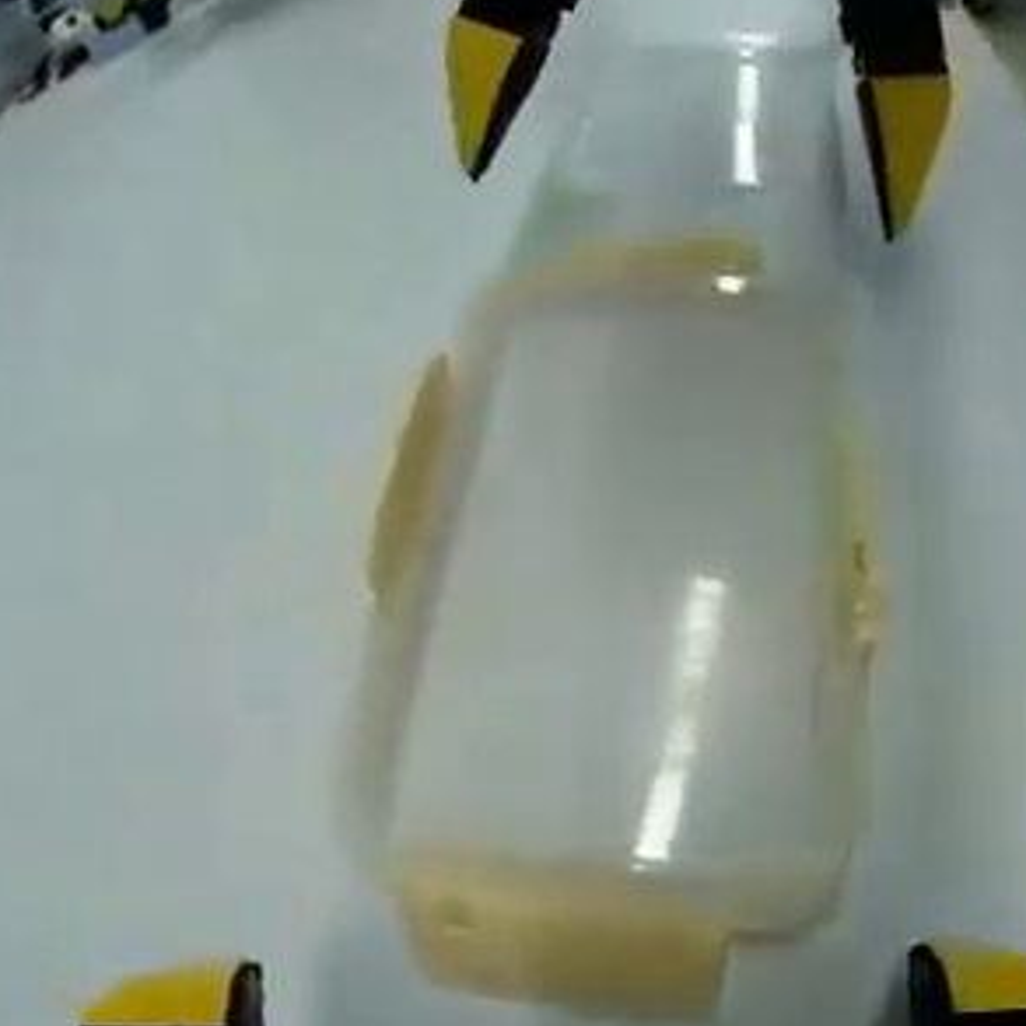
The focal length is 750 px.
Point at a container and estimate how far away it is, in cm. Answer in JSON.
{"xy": [621, 548], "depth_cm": 18.0}
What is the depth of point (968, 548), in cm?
16.8
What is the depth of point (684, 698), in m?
0.162
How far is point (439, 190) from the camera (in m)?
0.261
